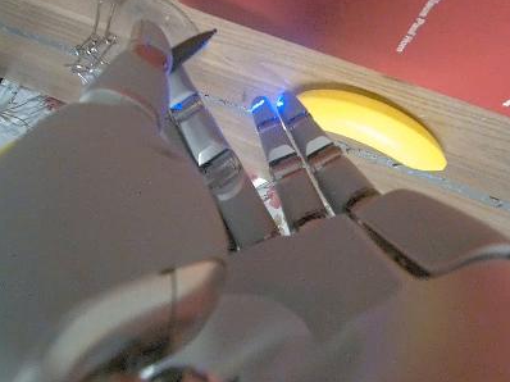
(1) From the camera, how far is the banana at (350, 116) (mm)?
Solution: 246 mm.
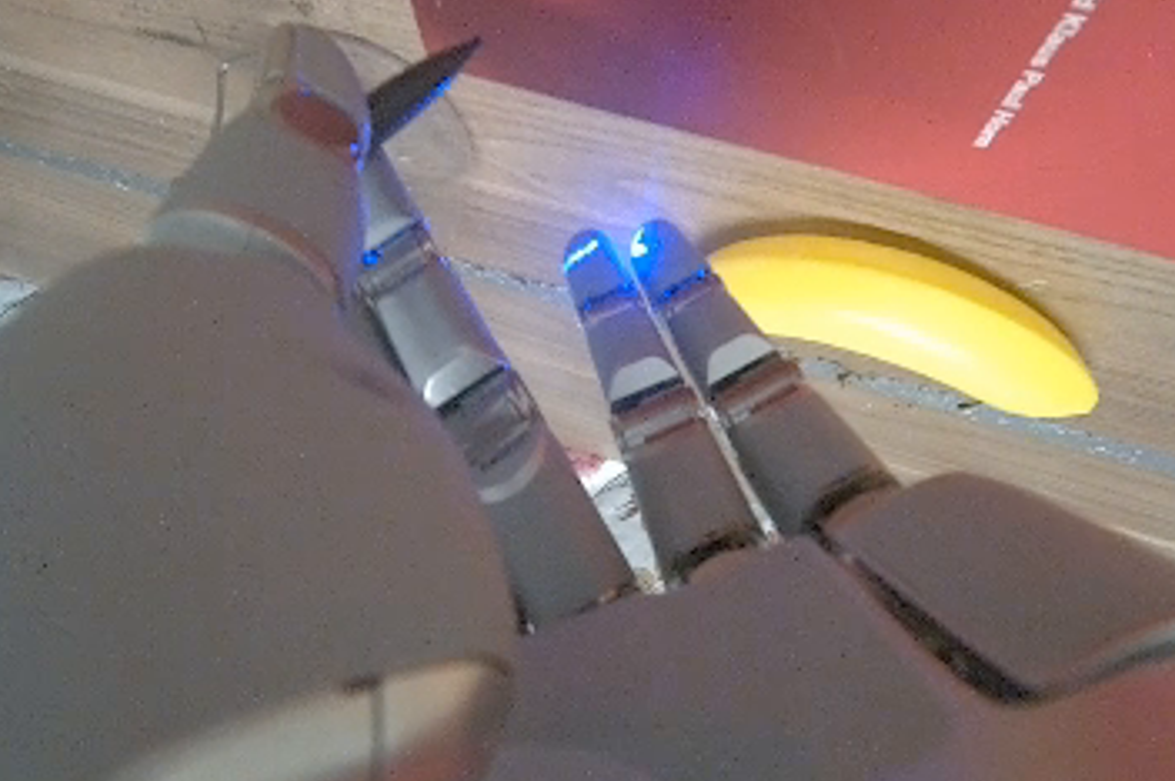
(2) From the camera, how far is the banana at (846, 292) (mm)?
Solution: 256 mm.
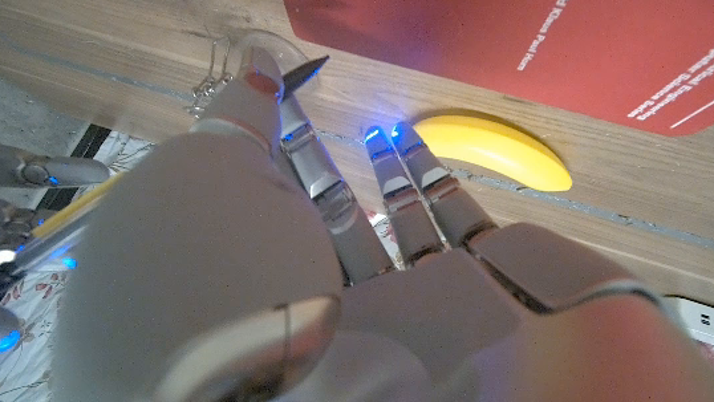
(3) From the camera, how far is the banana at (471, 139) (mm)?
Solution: 250 mm.
